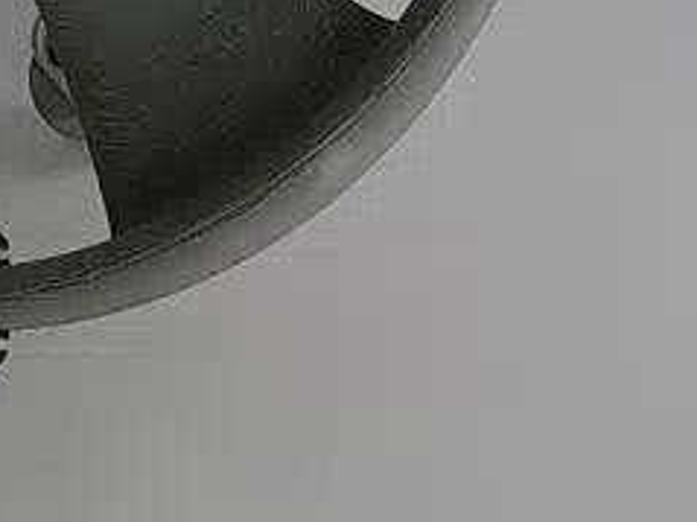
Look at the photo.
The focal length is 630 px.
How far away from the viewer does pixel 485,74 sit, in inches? I'd say 16.0 in.
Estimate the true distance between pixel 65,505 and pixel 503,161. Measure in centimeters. About 33.1 cm apart.
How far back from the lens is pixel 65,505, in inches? I'd say 13.3 in.
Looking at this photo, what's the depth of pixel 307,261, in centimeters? That's 37.7 cm.
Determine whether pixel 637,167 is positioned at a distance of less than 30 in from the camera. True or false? true
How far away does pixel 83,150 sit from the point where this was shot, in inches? Somewhere near 14.3 in.
